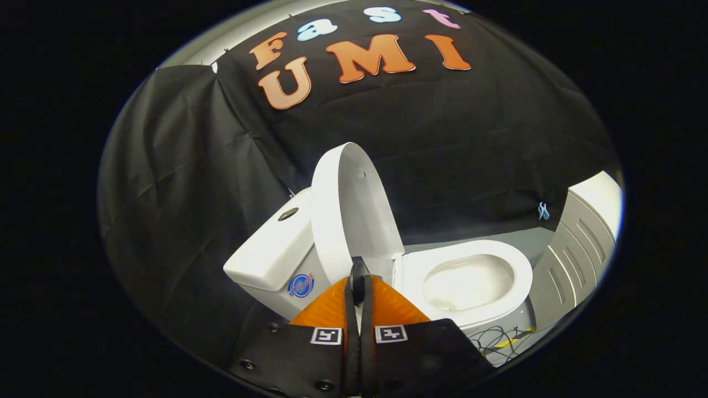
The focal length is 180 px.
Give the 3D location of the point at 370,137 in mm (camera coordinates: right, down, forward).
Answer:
(67, -475, 1015)

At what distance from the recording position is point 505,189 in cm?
97.0

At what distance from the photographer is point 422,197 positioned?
3.906ft

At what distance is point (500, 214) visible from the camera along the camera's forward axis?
1.098 meters

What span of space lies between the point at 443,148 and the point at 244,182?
1297 mm

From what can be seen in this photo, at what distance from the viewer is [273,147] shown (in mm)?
1206

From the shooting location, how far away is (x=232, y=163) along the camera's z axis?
0.968m

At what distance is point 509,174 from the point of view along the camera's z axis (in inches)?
35.37

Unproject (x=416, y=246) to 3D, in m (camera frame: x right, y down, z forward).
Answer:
(0.473, 0.383, 1.433)

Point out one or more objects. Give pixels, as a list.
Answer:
- cistern (271, 249)
- seat (470, 279)

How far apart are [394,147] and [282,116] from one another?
0.809 meters

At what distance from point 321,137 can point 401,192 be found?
68.1 centimetres

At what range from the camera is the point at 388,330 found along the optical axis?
6.6cm

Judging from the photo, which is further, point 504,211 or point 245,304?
point 504,211

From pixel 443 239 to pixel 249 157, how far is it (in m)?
1.683

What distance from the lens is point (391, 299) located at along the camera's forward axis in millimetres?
105

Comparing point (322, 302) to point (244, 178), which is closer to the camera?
point (322, 302)

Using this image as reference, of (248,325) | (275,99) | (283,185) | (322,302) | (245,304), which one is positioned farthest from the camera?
(283,185)
